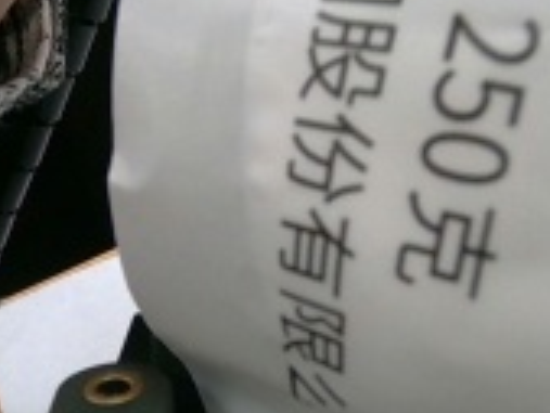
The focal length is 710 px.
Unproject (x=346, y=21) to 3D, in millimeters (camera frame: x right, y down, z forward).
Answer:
(6, -15, 58)

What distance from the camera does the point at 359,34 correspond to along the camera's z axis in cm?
5.7

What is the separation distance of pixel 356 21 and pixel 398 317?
24mm

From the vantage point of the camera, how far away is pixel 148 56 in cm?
7.0

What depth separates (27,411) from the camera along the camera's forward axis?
1.019 ft

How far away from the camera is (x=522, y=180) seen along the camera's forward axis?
2.06 inches

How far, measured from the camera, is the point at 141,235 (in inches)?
2.98

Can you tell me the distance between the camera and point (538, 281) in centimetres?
5.3

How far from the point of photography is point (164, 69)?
0.069 meters

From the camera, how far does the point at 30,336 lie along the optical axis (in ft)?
1.185

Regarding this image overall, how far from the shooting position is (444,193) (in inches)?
2.18

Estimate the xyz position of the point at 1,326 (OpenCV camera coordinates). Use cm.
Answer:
(-14.8, 6.5, 37.7)

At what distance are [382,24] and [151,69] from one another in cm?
2.5

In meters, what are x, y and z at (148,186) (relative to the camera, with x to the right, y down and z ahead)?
(-0.013, -0.002, 0.073)
